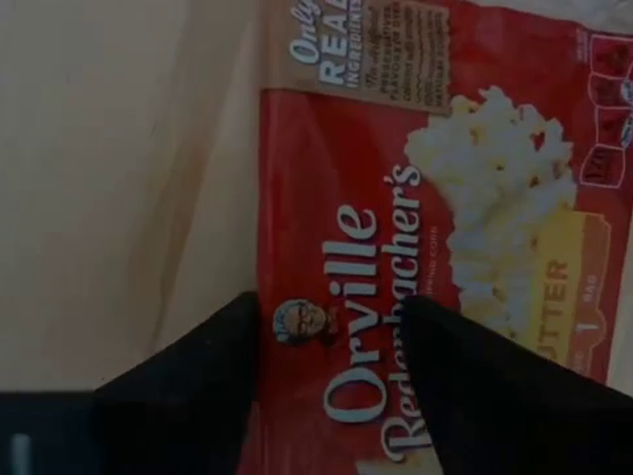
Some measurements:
**Question:** i need the depth for the point at (62, 239)
No need to be exact.
**Answer:** 10 centimeters

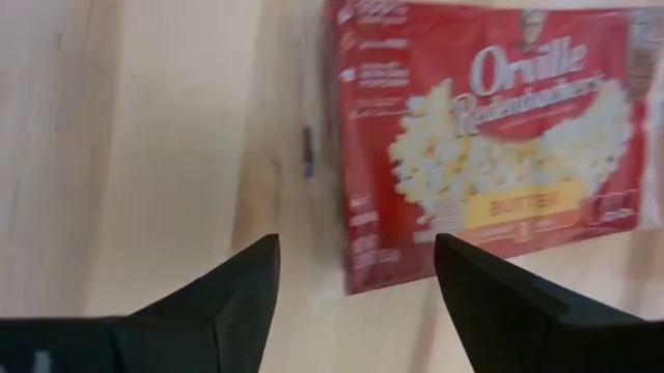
**Question:** i need the depth for the point at (332, 278)
No need to be exact.
**Answer:** 13 centimeters

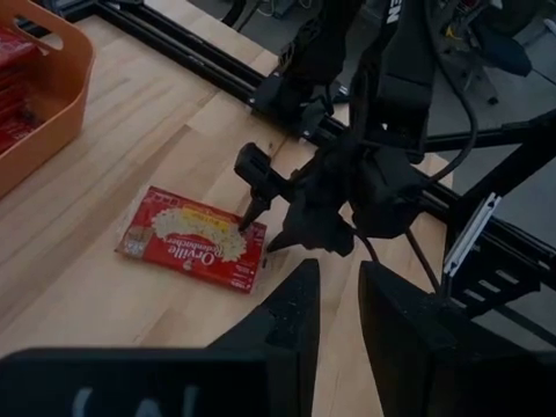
**Question:** i need the depth for the point at (437, 118)
No need to be exact.
**Answer:** 276 centimeters

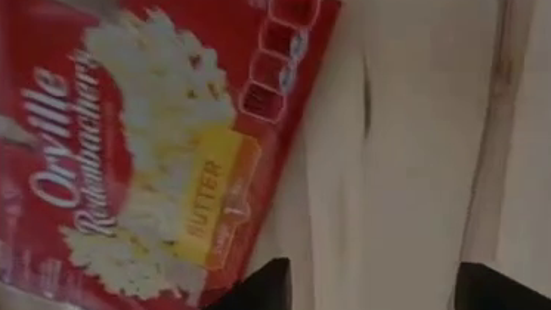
**Question:** i need the depth for the point at (297, 90)
No need to be exact.
**Answer:** 15 centimeters

